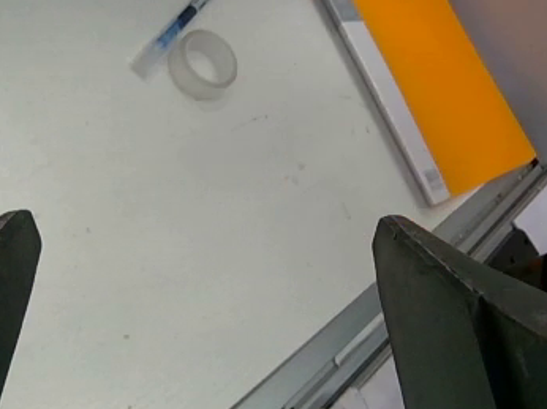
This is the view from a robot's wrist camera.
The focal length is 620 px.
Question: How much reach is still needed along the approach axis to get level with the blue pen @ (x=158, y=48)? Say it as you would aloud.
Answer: two hundred sixty-nine millimetres

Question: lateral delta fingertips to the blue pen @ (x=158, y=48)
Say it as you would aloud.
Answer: left forty-five millimetres

